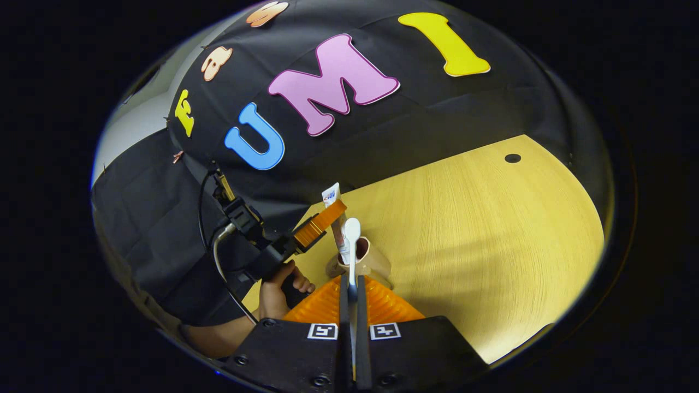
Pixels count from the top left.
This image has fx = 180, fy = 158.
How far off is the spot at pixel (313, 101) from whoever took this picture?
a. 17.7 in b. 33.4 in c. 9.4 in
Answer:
a. 17.7 in
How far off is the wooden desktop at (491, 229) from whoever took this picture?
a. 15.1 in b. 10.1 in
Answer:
b. 10.1 in
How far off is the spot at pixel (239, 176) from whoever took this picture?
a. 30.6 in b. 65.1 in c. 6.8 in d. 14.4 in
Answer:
a. 30.6 in
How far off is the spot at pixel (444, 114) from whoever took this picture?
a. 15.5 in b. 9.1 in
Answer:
a. 15.5 in
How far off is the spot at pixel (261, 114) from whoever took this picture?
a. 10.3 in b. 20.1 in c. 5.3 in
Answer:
b. 20.1 in
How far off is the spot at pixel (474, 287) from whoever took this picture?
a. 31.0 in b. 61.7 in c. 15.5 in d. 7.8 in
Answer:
d. 7.8 in
